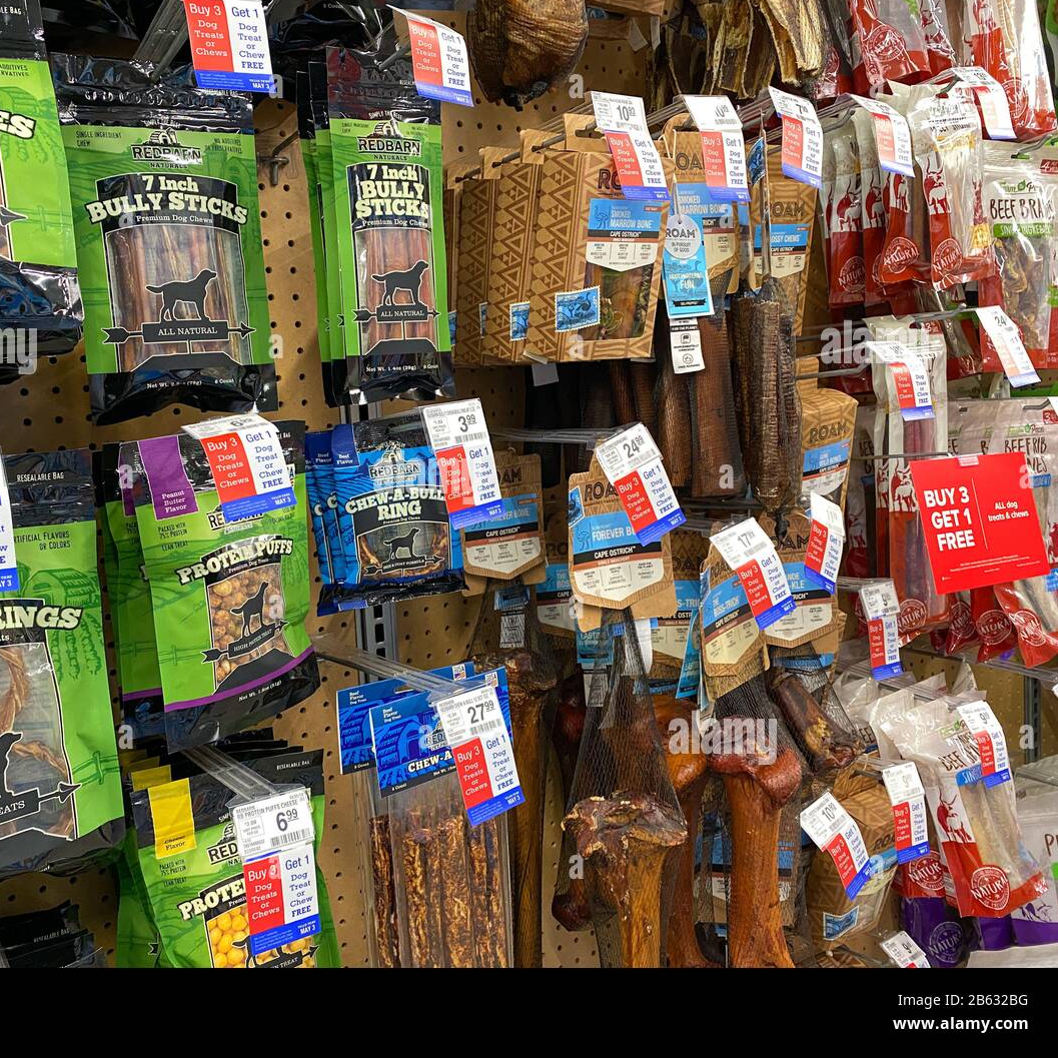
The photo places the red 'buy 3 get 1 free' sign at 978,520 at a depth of 4.7 feet.
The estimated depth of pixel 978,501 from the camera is 4.8 feet.
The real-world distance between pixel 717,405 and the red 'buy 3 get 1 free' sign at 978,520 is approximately 1.2 feet.
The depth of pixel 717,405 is 4.2 feet.
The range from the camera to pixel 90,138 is 3.3 feet.
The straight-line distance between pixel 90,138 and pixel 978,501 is 3.1 feet.
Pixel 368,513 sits 3.7 feet from the camera.
